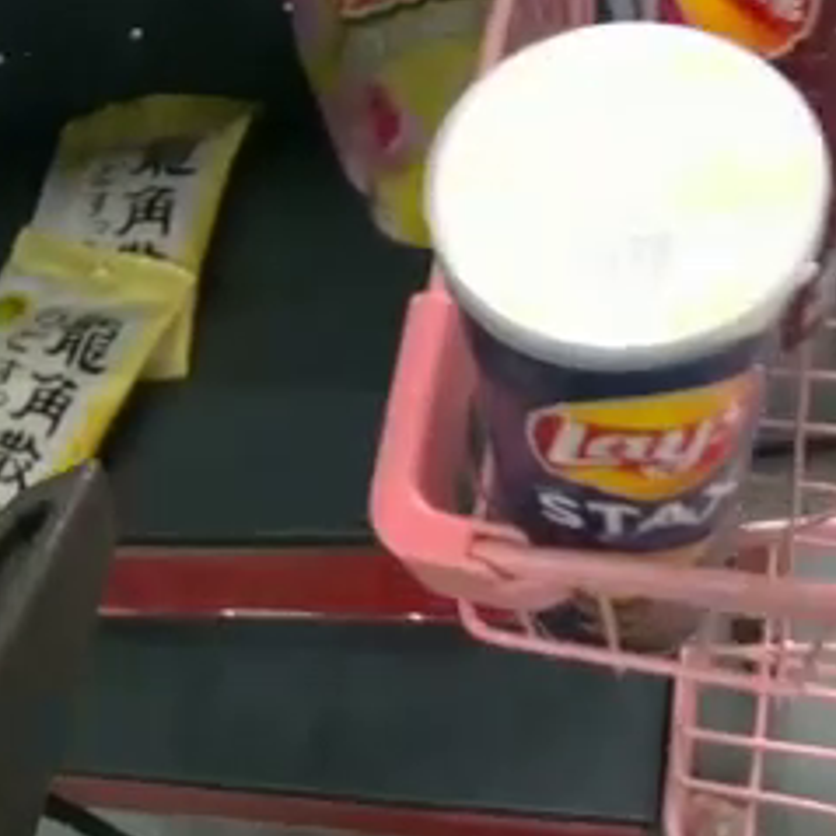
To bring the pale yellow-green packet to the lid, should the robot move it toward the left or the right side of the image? Right.
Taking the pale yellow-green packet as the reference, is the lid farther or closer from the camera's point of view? Closer.
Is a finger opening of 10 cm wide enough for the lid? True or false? True.
